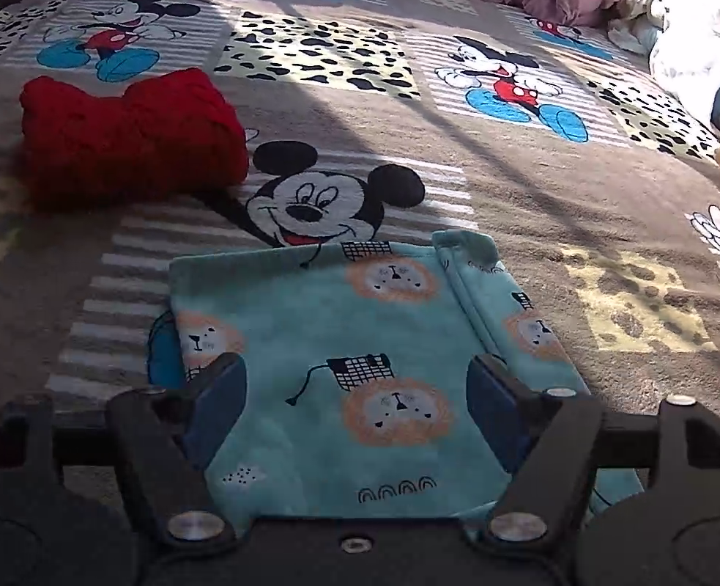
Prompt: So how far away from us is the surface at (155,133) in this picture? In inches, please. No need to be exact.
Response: It's 16 inches away.

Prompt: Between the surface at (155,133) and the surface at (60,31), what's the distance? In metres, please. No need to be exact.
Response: About 0.46 metres apart.

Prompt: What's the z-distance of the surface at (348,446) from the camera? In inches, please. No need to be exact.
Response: It's about 12 inches away.

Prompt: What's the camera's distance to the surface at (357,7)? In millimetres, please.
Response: It's about 938 millimetres away.

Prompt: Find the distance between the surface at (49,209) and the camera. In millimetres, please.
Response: The depth is 389 millimetres.

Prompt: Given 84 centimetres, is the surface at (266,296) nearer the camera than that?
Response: yes

